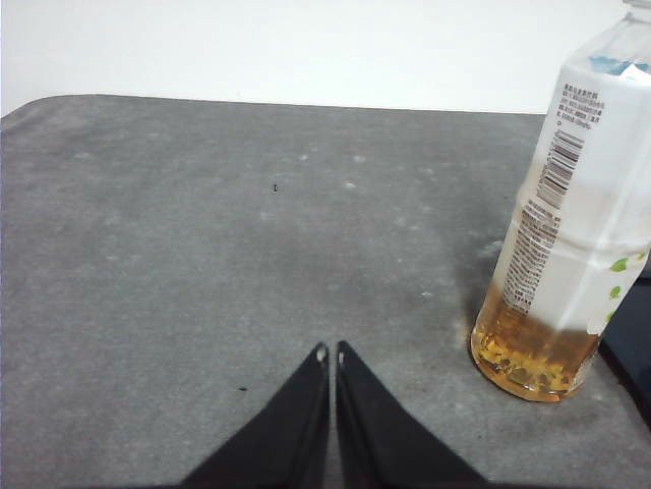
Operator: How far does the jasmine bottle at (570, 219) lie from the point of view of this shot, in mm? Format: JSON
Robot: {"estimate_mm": 199}
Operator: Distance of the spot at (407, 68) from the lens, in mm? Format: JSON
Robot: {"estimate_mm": 675}
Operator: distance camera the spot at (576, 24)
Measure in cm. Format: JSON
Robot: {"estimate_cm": 65.7}
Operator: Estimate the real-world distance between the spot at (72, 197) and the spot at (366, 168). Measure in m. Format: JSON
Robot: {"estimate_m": 0.291}
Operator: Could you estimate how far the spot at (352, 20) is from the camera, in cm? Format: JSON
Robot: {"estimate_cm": 63.3}
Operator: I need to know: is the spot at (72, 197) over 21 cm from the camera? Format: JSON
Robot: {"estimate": true}
